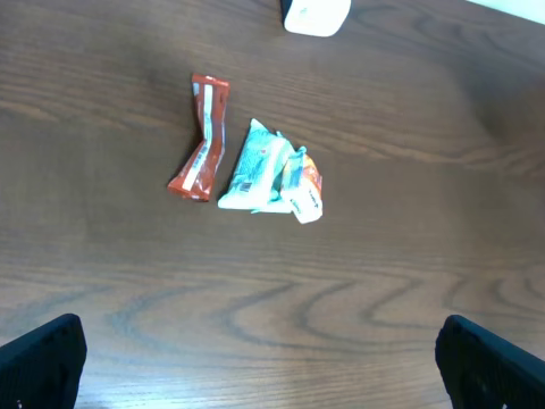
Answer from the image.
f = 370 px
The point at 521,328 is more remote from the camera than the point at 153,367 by 196 millimeters.
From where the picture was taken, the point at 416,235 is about 545 millimeters away.
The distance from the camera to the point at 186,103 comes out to 462 millimeters.
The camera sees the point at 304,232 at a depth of 481 millimeters.
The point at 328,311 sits 468 millimeters from the camera.
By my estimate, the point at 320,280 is 474 millimeters from the camera.
